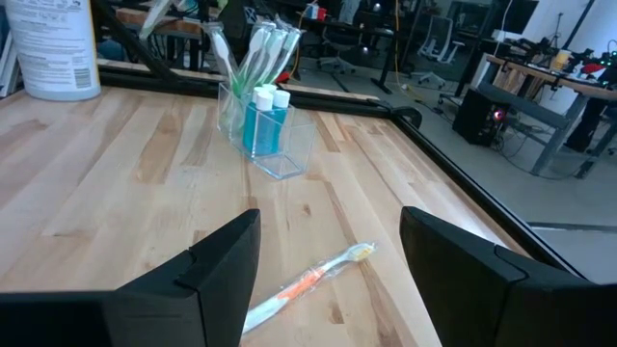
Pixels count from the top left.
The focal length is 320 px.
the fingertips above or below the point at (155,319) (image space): Above.
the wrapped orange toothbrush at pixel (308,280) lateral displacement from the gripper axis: Left by 0.9 centimeters.
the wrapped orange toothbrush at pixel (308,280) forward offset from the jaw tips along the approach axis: 13.6 centimeters.
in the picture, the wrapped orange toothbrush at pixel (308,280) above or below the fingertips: Below.
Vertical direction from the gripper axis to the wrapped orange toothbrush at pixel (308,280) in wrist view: Down.
